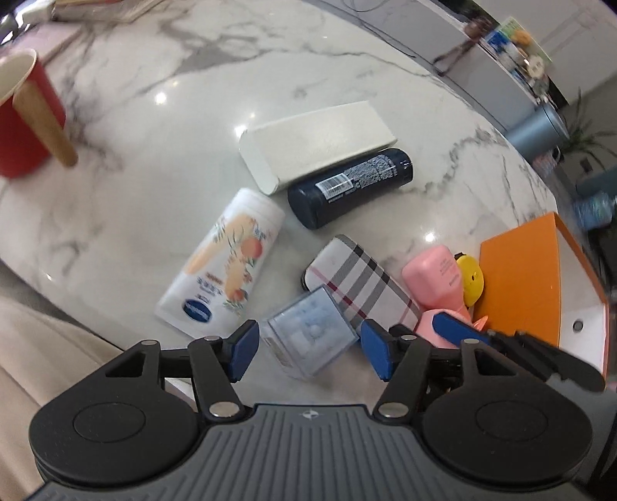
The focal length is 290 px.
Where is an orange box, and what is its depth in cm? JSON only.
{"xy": [543, 288], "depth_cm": 20.6}
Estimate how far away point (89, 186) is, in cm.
18.4
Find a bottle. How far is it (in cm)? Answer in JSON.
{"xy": [331, 194], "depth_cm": 22.2}
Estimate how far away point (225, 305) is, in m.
0.19
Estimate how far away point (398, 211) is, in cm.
28.7
